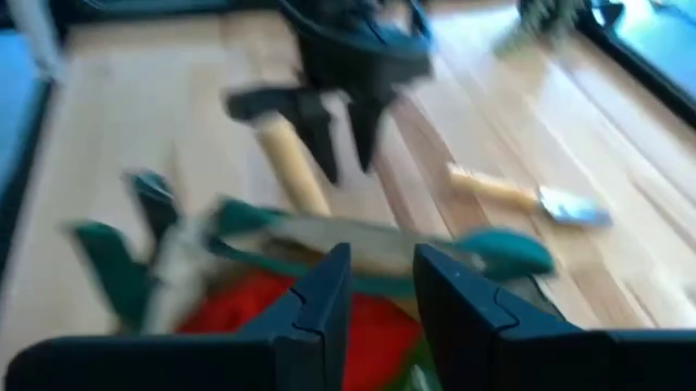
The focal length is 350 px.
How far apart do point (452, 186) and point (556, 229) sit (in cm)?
10.6

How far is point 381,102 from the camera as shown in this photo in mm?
302

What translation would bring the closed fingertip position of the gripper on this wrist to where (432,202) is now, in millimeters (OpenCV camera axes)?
(64, -11, 235)

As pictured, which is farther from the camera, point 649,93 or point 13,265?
point 649,93

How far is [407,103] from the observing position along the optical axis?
42.7 centimetres

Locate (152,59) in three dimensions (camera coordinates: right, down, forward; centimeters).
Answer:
(-25.6, -17.1, 43.8)

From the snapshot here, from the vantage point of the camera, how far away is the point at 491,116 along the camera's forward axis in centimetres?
42.6

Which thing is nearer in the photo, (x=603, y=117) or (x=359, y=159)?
(x=359, y=159)

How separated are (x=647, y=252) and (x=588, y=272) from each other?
71 mm

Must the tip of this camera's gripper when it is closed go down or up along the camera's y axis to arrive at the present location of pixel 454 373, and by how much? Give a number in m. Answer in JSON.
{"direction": "down", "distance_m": 0.020}

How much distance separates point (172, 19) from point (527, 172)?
1.671 ft

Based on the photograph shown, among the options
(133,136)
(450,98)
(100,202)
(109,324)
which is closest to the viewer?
(109,324)

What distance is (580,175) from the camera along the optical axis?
1.251 ft

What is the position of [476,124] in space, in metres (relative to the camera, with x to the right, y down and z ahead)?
(0.143, -0.084, 0.415)

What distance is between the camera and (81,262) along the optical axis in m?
0.281

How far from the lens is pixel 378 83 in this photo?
0.241 metres

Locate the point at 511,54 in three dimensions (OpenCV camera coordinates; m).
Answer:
(0.226, -0.204, 0.508)

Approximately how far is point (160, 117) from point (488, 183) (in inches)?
13.82

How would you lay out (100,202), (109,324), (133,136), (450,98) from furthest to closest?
1. (450,98)
2. (133,136)
3. (100,202)
4. (109,324)

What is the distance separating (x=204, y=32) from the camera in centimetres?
47.8

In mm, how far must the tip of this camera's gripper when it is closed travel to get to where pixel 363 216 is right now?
219

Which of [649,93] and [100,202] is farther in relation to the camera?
[649,93]

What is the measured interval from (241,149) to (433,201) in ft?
0.663

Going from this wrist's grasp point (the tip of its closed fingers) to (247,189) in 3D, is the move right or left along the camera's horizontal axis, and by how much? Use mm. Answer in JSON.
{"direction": "left", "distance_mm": 114}

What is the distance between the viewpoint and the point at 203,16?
0.500 meters

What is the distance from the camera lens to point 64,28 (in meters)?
0.443

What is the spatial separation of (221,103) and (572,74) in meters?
0.472
